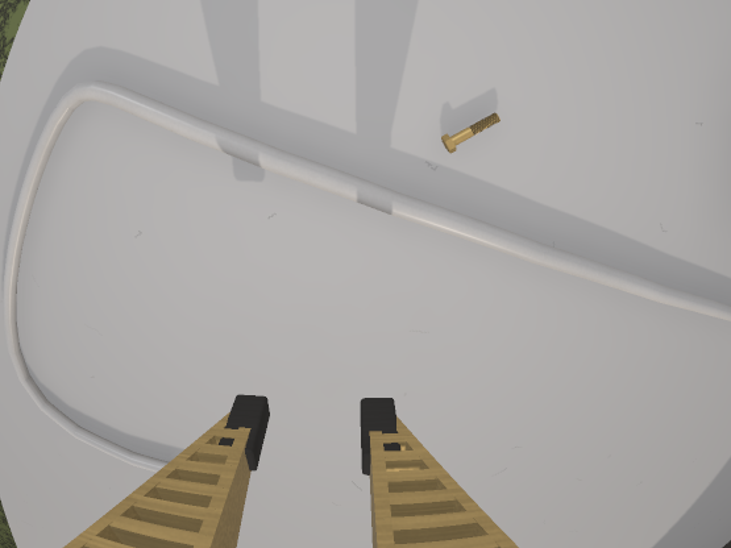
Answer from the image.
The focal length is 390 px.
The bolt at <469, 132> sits 0.098 m from the camera.
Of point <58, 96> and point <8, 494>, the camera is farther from point <8, 494>.
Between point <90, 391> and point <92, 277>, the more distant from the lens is point <90, 391>.
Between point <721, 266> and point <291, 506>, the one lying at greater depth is point <291, 506>.
